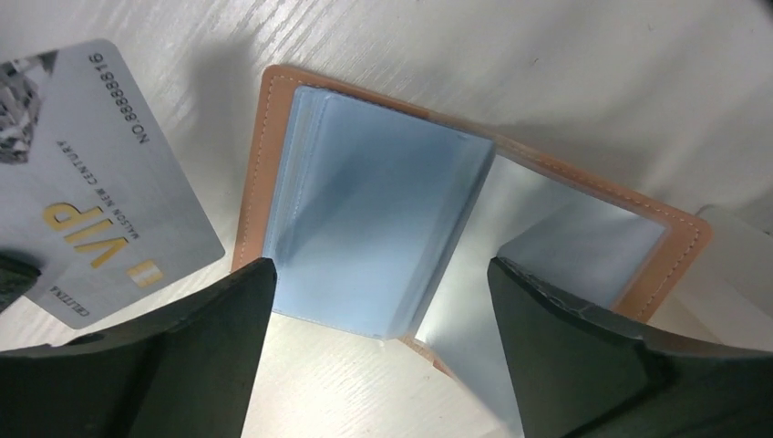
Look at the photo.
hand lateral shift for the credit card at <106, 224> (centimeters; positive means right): -8.1
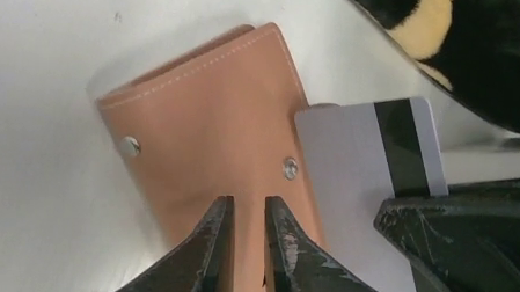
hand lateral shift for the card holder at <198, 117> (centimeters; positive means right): -1.6
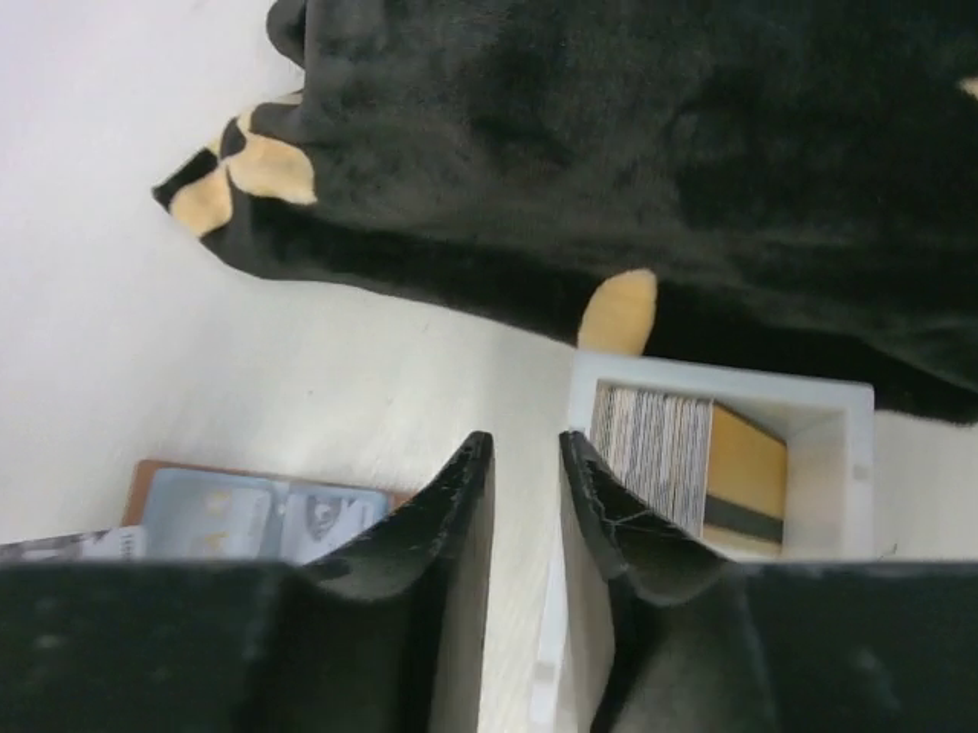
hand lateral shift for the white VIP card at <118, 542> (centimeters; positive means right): -14.9
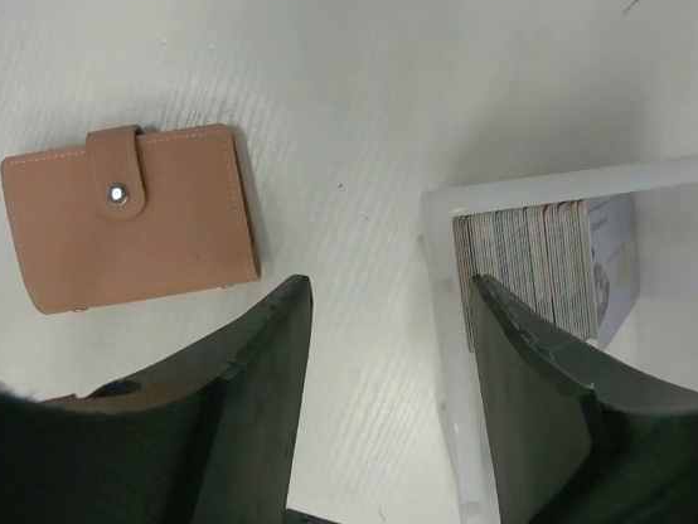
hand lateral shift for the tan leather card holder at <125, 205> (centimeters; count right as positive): -12.0
